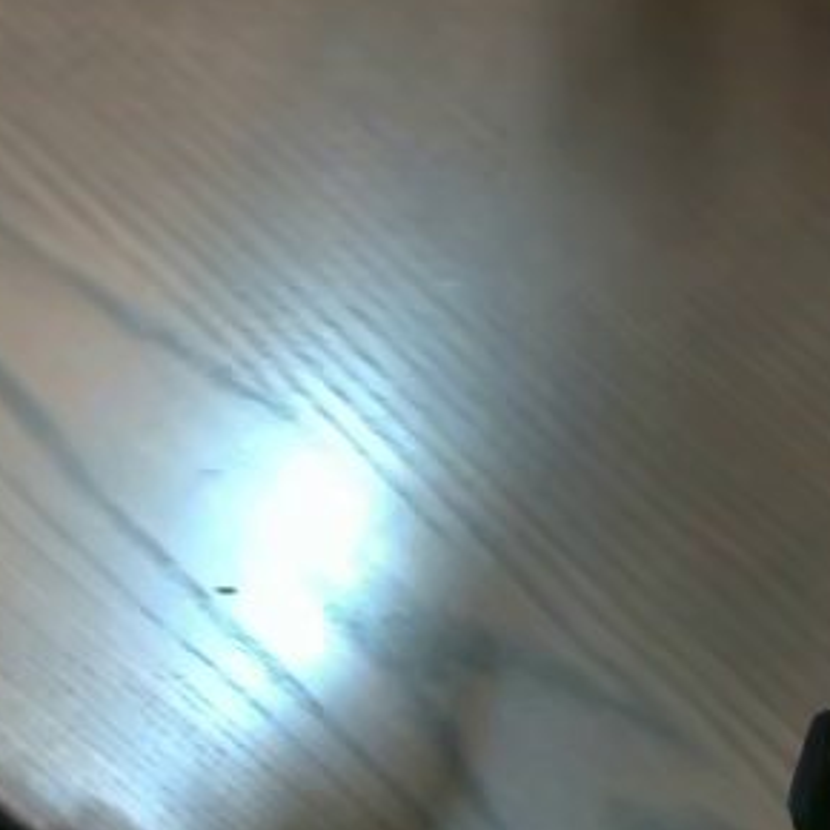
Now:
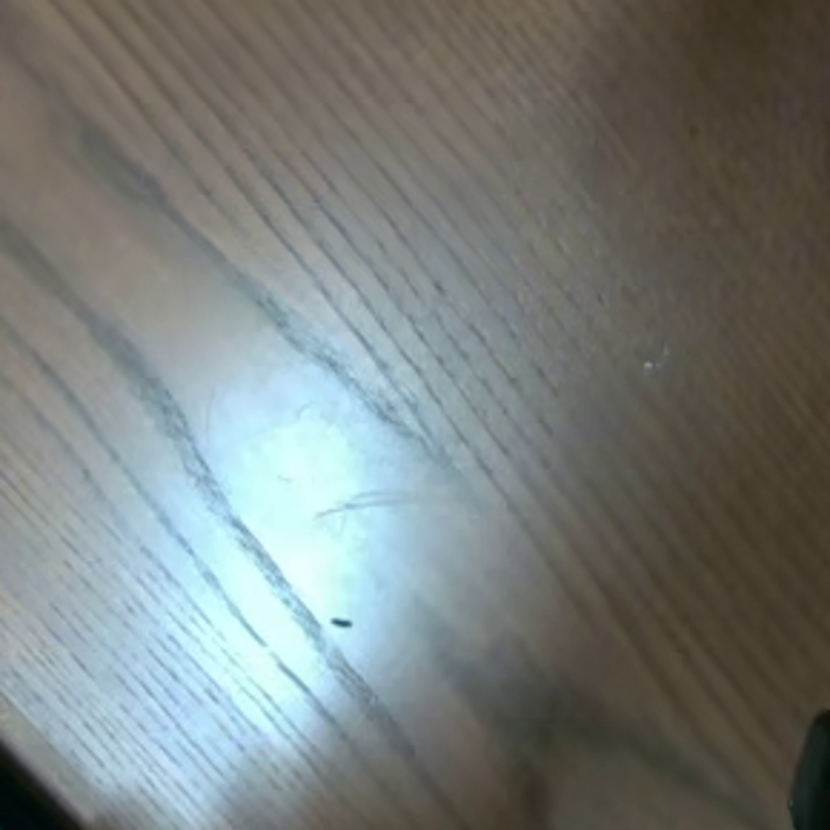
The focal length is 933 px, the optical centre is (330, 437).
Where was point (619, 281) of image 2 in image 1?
[409, 210]
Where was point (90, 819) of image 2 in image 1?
[41, 828]
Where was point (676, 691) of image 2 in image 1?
[555, 606]
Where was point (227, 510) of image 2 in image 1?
[103, 500]
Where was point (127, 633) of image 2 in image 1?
[39, 637]
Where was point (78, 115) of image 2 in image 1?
out of view
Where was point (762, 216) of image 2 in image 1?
[525, 120]
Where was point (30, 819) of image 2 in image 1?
out of view
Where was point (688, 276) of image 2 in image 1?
[470, 192]
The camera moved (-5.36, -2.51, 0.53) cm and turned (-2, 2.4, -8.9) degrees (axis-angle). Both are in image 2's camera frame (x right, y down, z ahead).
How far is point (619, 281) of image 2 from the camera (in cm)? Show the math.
In image 1: (409, 210)
Lens distortion: small
Without the rotation = (409, 210) rotated by (2, -2.4, 8.9) degrees = (407, 188)
Shift in x = 407 - 619 = -212 px
Pixels from centre = 407 - 330 = 77 px
Depth = (focal length * move right - pixels from centre * move ahead) / shift = (933 * (-5.36) - 77 * 0.53) / (-212) = (-5000.88 - 40.81) / (-212) = -5041.69 / (-212) = 23.8 cm
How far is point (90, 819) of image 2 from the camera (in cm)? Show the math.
In image 1: (41, 828)
Lens distortion: small
Without the rotation = (41, 828) rotated by (2, -2.4, 8.9) degrees = (-53, 744)
Shift in x = -53 - 90 = -143 px
Pixels from centre = -53 - 330 = -383 px
Depth = (focal length * move right - pixels from centre * move ahead) / shift = (933 * (-5.36) - (-383) * 0.53) / (-143) = (-5000.88 - (-202.99)) / (-143) = -4797.89 / (-143) = 33.6 cm
